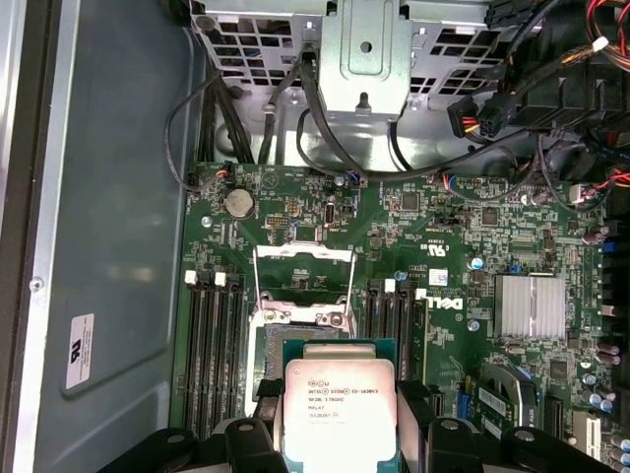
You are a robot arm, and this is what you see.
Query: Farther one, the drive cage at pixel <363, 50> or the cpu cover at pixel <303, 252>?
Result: The cpu cover.
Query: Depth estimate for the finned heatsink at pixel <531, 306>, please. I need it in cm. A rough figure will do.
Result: Around 26cm.
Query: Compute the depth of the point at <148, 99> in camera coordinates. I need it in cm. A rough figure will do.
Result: Around 22cm.
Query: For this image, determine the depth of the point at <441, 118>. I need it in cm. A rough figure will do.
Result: Around 30cm.
